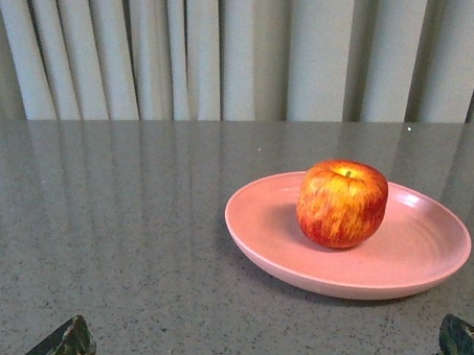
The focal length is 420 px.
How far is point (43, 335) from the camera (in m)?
0.262
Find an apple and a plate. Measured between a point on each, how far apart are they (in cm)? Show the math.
Apple: pixel (341, 204), depth: about 30.6 cm
Plate: pixel (419, 247), depth: about 34.4 cm
Difference in the image plane: about 8.3 cm
Depth difference = 34.4 - 30.6 = 3.8 cm
Straight-line distance = sqrt(difference in the image plane^2 + depth difference^2) = sqrt(8.3^2 + 3.8^2) = 9.1 cm
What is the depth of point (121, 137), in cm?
64.2
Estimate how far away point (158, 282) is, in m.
0.311
